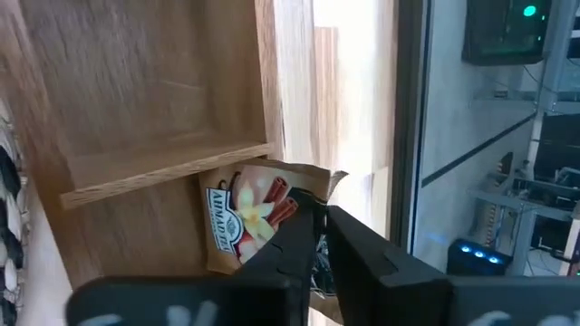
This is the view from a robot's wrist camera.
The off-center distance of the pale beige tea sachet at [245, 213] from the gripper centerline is 2.9 cm left.
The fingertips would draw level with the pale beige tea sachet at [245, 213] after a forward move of 1.0 cm.
